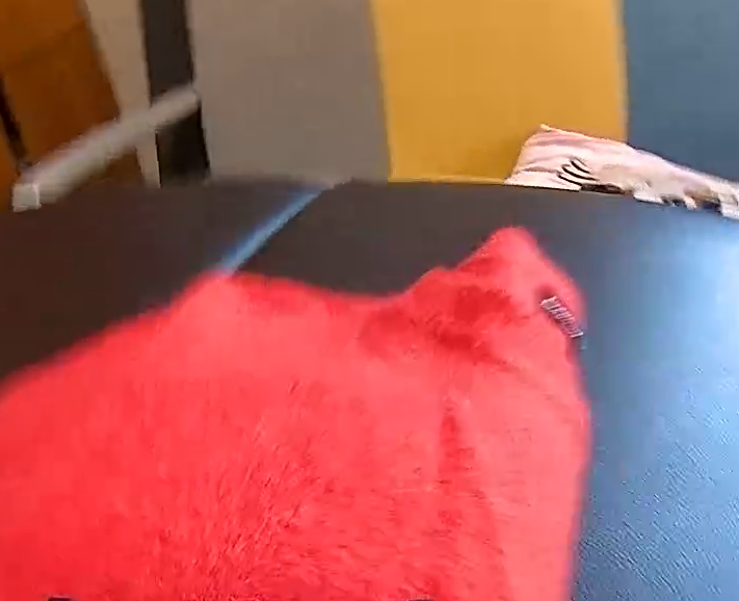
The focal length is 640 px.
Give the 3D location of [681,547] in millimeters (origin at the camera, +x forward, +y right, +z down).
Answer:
(194, 114, 78)

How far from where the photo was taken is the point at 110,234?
1.700 feet

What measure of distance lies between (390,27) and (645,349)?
0.82 meters

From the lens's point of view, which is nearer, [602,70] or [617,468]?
[617,468]

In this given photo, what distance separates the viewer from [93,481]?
161mm

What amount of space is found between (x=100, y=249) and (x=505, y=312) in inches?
15.05

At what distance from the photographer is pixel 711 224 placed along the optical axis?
0.40m

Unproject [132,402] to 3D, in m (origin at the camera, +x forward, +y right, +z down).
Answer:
(0.190, -0.075, 0.031)

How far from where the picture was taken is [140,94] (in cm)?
149.4

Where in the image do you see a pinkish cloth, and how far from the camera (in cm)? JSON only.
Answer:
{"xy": [634, 176], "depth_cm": 78.8}

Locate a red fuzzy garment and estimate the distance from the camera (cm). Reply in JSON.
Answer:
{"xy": [270, 493], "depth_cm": 15.5}

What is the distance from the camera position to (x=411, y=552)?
142 millimetres

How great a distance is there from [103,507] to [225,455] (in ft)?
0.12

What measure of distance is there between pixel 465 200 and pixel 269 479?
1.112ft

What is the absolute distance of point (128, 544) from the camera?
142 mm

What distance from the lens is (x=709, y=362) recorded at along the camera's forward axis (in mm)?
277

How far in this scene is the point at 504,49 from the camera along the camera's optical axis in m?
0.91

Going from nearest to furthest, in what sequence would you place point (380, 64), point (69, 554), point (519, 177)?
point (69, 554)
point (519, 177)
point (380, 64)

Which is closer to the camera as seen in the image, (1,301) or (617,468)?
(617,468)
